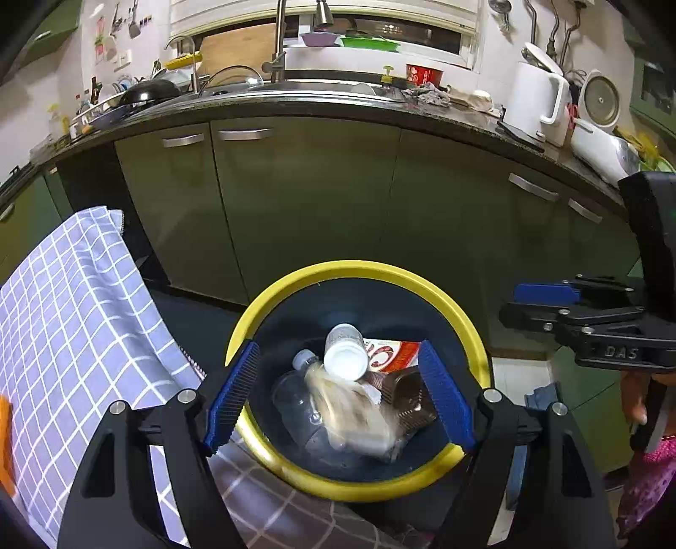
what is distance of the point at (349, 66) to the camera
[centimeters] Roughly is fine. 72cm.
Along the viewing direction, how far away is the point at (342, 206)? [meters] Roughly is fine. 0.56m.
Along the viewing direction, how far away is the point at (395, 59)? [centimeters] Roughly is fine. 67cm.
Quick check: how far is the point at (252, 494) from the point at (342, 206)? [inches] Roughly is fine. 21in.
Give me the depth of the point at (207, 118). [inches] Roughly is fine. 17in.
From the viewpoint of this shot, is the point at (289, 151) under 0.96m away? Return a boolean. True
